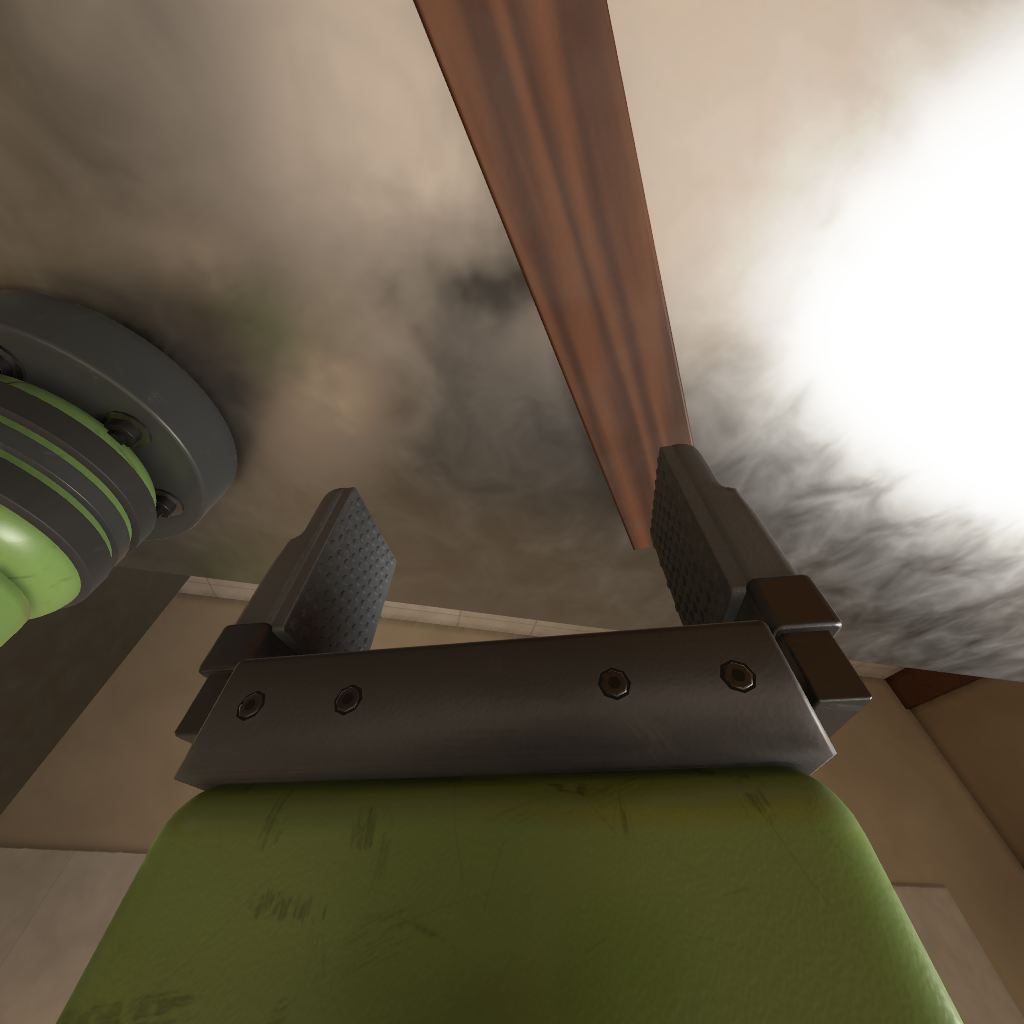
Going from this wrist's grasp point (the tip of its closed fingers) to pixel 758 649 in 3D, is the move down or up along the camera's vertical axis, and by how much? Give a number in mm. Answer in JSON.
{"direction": "down", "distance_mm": 21}

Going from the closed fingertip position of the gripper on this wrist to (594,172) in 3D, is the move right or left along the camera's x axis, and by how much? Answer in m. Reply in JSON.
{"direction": "right", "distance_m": 0.035}

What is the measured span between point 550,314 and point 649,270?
50 millimetres

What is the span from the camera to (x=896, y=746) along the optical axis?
2.083 m

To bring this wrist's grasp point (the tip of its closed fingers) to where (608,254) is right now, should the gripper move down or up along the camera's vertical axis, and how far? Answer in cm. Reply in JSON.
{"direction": "up", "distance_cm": 12.0}

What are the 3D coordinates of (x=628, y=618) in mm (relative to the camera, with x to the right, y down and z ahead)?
(143, 131, 472)

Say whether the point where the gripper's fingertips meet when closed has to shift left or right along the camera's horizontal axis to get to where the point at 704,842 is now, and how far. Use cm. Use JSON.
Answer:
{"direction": "right", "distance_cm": 2.2}

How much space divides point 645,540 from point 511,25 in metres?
0.281

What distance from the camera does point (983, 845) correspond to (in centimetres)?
180.1

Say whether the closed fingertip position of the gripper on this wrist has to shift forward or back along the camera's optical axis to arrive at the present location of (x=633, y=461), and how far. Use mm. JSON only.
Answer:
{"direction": "forward", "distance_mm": 126}

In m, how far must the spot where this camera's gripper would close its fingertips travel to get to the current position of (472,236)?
0.178

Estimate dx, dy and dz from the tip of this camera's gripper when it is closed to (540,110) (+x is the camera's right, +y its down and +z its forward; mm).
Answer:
(12, -155, 17)

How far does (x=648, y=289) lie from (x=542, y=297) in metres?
0.052

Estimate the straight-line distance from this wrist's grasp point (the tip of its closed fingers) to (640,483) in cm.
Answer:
16.6

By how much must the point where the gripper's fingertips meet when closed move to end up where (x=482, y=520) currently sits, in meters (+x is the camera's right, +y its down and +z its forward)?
(-0.027, 0.008, 0.233)

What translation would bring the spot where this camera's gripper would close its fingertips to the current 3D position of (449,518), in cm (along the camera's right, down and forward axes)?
(-5.8, 0.6, 23.2)

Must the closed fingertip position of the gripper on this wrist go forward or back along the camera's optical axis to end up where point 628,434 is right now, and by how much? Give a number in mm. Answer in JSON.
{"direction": "forward", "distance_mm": 112}

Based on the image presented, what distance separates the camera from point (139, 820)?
129.9cm

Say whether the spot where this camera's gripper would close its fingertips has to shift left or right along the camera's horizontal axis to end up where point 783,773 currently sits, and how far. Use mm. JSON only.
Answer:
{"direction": "right", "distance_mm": 35}

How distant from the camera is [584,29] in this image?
13.5 cm
